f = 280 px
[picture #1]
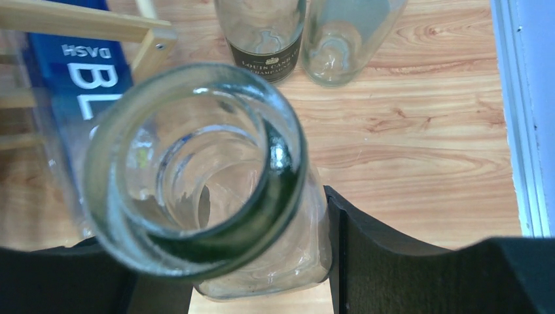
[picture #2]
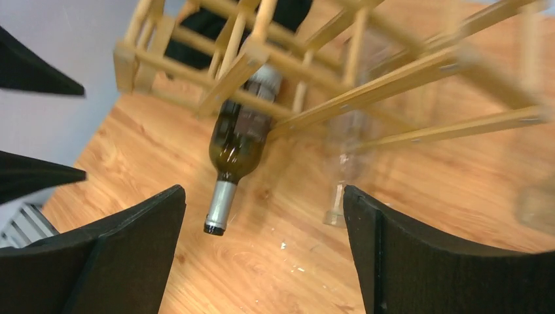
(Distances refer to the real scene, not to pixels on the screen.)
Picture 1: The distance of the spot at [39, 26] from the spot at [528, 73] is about fifty-seven centimetres.
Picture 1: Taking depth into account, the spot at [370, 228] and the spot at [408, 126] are thirty-two centimetres apart.
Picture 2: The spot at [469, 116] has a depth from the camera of thirty-nine centimetres.
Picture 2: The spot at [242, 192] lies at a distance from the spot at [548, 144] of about forty-two centimetres.
